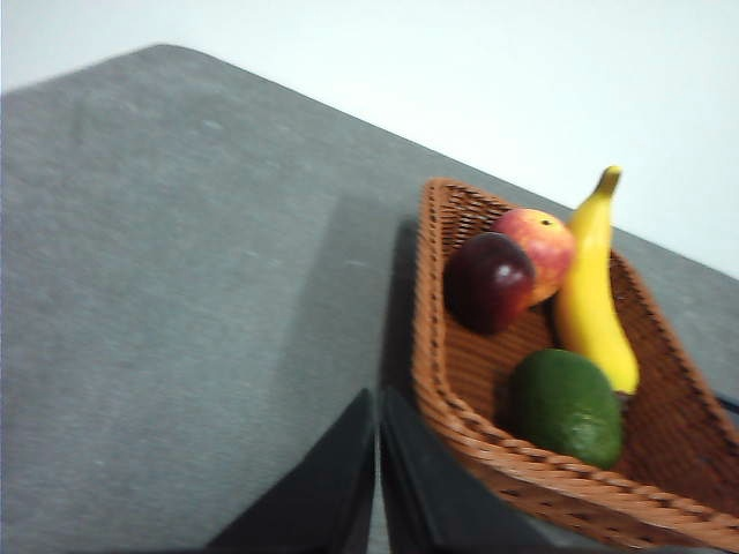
Which way, left or right, should the dark red-purple fruit seen at 487,281 be pushed, as seen from the camera, to bring it to the middle of the picture?
left
If this image is rotated 90 degrees clockwise, would the yellow banana end up above or below the gripper?
below
To separate the yellow banana from the gripper, is it good advice to move the yellow banana toward the camera image's right?
yes
Because of the red apple, which side of the frame is the risky lane, right or left?
right
